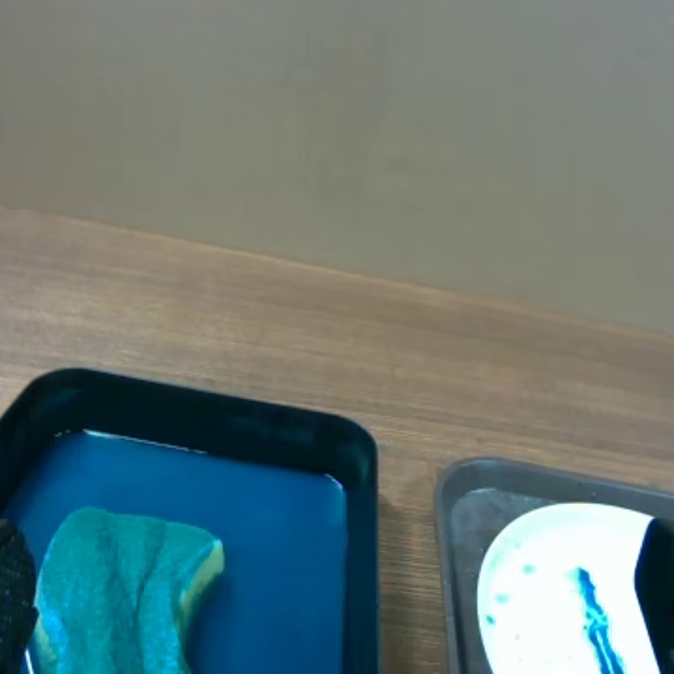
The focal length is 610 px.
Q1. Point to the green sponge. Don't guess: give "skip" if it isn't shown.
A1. x=120, y=590

